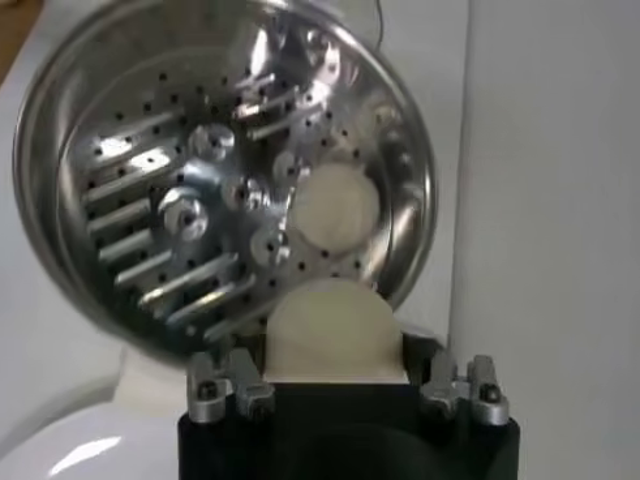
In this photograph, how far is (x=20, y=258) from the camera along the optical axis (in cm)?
43.7

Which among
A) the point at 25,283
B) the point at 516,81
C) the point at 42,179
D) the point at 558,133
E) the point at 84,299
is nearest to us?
the point at 84,299

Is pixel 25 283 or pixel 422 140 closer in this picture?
pixel 422 140

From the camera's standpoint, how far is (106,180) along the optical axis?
338 mm

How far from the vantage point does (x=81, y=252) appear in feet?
1.033

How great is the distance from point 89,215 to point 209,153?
0.109 meters

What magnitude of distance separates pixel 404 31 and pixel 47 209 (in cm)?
59.4

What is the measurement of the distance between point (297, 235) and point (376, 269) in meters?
0.073

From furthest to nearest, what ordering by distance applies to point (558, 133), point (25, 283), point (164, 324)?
point (558, 133)
point (25, 283)
point (164, 324)

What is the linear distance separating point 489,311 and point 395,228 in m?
0.235

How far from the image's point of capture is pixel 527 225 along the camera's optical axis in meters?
0.488

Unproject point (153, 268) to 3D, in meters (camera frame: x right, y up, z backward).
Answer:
(-0.131, -0.022, -0.332)

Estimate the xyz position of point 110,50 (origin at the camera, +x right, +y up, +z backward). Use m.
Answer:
(-0.162, 0.146, -0.325)

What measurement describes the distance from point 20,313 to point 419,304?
0.446m

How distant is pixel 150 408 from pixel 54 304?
0.788 ft

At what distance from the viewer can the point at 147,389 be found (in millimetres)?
266

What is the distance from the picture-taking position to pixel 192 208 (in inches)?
13.89

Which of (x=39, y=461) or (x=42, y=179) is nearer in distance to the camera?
(x=42, y=179)

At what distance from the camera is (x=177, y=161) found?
36.0 centimetres

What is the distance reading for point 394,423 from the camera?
0.477 ft

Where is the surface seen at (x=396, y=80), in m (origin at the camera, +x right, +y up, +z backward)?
(0.063, 0.131, -0.350)

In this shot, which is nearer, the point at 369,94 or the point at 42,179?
the point at 42,179

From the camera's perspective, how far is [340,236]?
350mm
